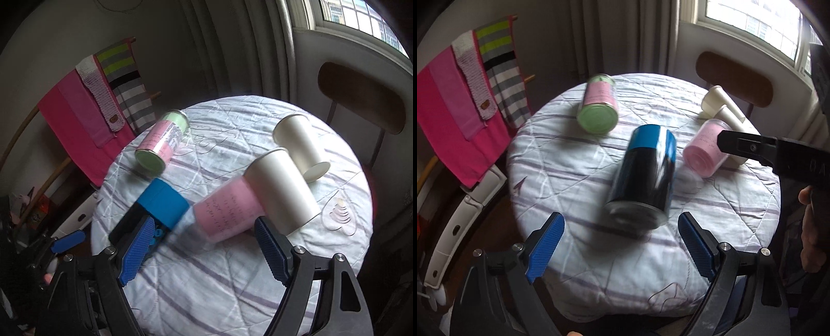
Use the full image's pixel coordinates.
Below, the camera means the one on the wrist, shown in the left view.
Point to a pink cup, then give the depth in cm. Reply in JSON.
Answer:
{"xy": [227, 212], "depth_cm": 15.7}

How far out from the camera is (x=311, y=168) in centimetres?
16.7

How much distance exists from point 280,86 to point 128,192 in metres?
0.83

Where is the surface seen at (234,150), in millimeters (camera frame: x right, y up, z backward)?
(56, 48, -280)

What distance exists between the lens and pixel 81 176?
0.90 metres

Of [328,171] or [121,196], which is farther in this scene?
[121,196]

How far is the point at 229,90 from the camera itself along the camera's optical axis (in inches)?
40.78

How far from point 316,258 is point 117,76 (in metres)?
1.10

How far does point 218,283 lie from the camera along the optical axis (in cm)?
15.2

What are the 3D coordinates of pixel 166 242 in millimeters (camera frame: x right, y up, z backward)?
(-52, -90, -205)

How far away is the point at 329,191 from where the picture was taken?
176 millimetres

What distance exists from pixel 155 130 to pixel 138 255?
247 mm

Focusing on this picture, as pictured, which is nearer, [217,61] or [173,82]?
[217,61]

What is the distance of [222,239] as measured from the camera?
168 millimetres

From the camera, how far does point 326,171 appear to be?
0.18 meters

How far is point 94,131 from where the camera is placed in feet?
2.65

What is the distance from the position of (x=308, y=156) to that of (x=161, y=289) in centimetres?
25.1

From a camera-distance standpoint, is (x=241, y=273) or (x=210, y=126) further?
(x=210, y=126)
